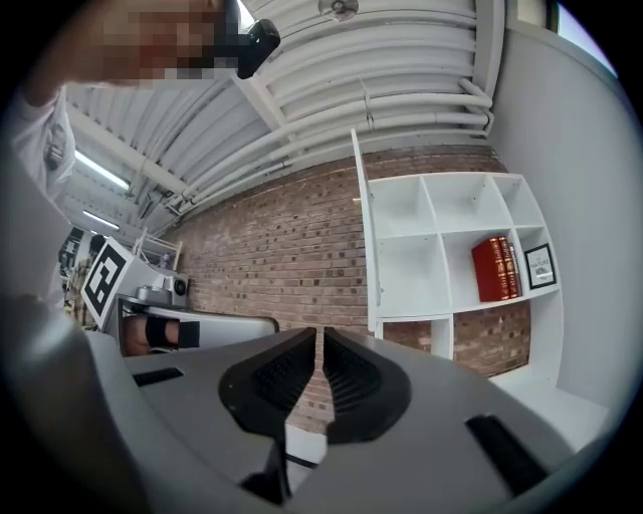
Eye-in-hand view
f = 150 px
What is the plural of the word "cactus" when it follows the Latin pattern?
Cacti
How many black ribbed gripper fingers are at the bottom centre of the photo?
Two
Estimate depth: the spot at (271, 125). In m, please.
1.098
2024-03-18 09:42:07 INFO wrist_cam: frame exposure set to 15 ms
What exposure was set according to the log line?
15 ms
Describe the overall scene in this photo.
A wide-angle view shows a room with a brick wall and a white ceiling with exposed pipes. A white shelving unit on the right holds red books and a black-framed item. On the left is a panel with a black-and-white square marker, and part of a person is visible near the edge.
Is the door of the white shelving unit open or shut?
The door is open.
